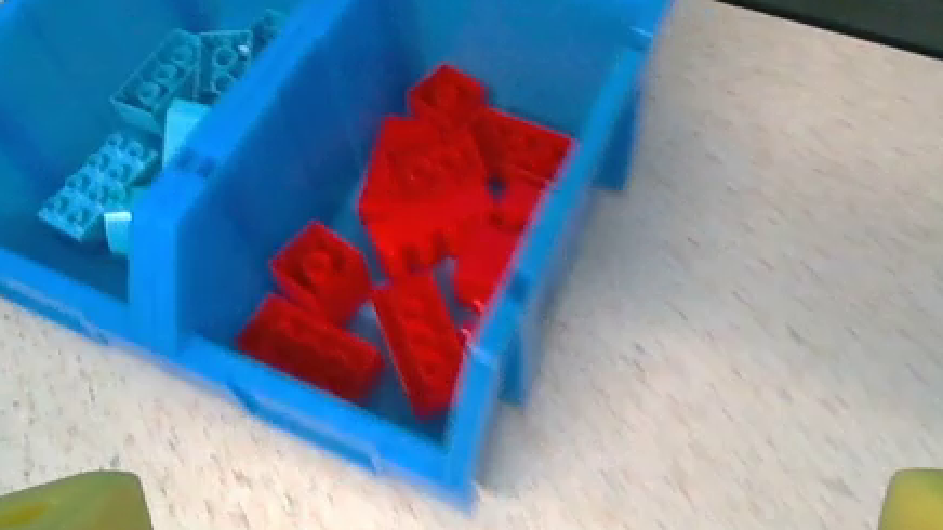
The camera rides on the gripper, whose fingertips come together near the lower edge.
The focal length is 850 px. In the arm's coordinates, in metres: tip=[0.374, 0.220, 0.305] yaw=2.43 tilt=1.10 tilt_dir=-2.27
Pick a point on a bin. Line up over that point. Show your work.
Bin: at (455, 461)
Spot straight below the gripper: below the image
Gap right in the image ≈ -0.027 m
Gap up in the image ≈ 0.084 m
Image right, in the arm's axes = (cos(yaw), sin(yaw)) = (cos(2.43), sin(2.43)) = (-0.757, 0.653)
Image up, in the arm's axes = (-sin(yaw), cos(yaw)) = (-0.653, -0.757)
Move = gap right × image right + gap up × image up = -0.027 × (-0.757, 0.653) + 0.084 × (-0.653, -0.757) = (-0.034, -0.081) m
New position = tip + move = (0.374, 0.220) + (-0.034, -0.081) = (0.340, 0.139) m
Distance to move = √((-0.034)² + (-0.081)²) = 0.088 m
Lined up already (within 0.02 m)? 0.088 ≥ 0.02, so no
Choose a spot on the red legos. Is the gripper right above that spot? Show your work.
Red legos: at (422, 239)
Spot straight below the gripper: below the image
Gap right in the image ≈ -0.050 m
Gap up in the image ≈ 0.206 m
Image right, in the arm's axes = (cos(yaw), sin(yaw)) = (cos(2.43), sin(2.43)) = (-0.757, 0.653)
Image up, in the arm's axes = (-sin(yaw), cos(yaw)) = (-0.653, -0.757)
Move = gap right × image right + gap up × image up = -0.050 × (-0.757, 0.653) + 0.206 × (-0.653, -0.757) = (-0.097, -0.189) m
New position = tip + move = (0.374, 0.220) + (-0.097, -0.189) = (0.277, 0.031) m
Distance to move = √((-0.097)² + (-0.189)²) = 0.212 m
Lined up (within 0.02 m)? 0.212 ≥ 0.02, so no
